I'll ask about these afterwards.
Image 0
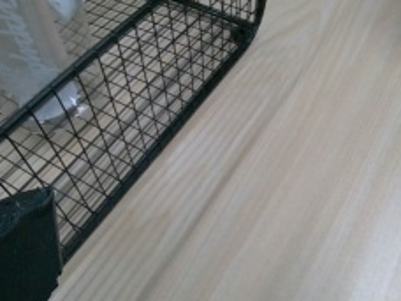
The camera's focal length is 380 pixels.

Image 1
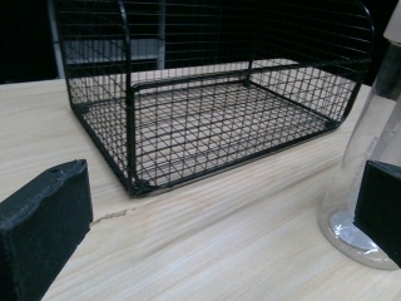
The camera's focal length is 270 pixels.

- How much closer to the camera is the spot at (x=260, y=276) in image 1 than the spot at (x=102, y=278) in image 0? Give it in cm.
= 2.9
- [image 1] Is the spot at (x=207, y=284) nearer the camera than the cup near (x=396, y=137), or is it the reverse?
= cup near (x=396, y=137)
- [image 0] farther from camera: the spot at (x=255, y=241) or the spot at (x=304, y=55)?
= spot at (x=304, y=55)
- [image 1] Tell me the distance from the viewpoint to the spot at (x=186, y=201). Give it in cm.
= 24.4
